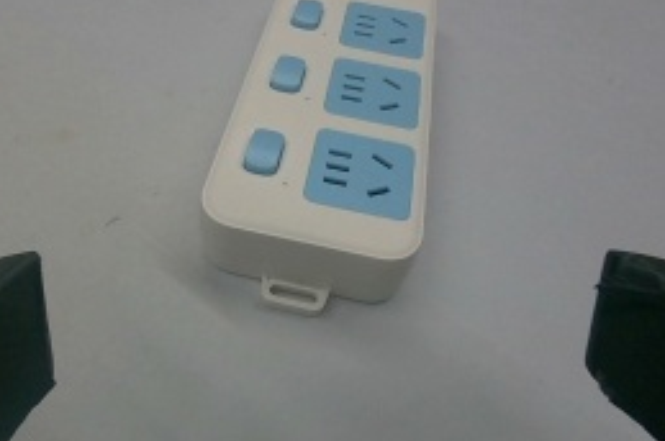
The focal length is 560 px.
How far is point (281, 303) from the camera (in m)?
0.183
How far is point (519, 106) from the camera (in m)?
0.258
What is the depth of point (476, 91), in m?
0.263
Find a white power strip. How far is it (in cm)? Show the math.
Position in the image: (311, 193)
Opposite edges: (227, 129), (426, 146)
Apparent span = sqrt((426 - 227)**2 + (146 - 129)**2) = 200 px
Actual span ~ 7.0 cm
Distance from the camera = focal length * actual span / apparent span = 560 * 7.0 / 200 = 19.6 cm
